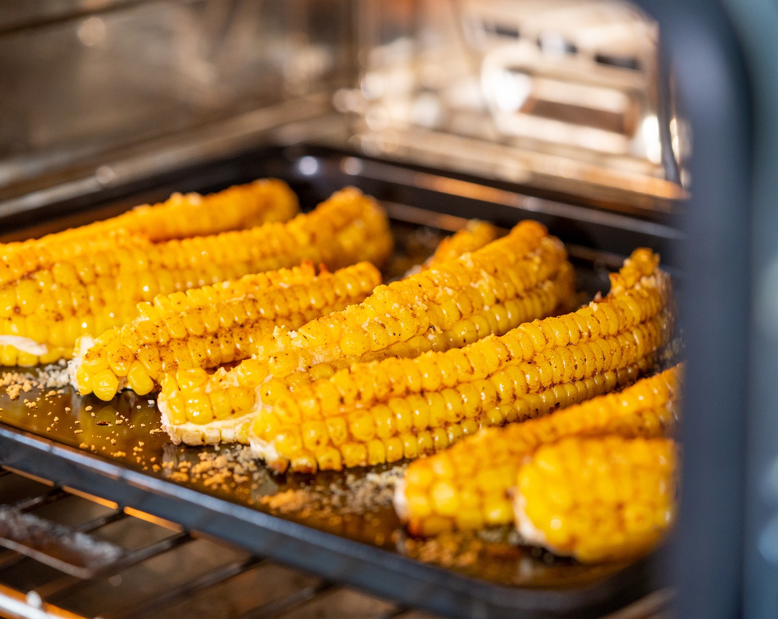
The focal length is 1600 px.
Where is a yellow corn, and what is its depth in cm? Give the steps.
Pixel: (467, 381)
Opposite edges: (256, 452), (669, 315)
Size in pixels = √((669 − 256)² + (452 − 315)²) = 435 px
Physical size ≈ 13.0 cm
Distance = focal length × physical size ÷ size in pixels = 1600 × 13.0 ÷ 435 = 47.8 cm
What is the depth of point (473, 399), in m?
0.48
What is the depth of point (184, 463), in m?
0.47
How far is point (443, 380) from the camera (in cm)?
47.6
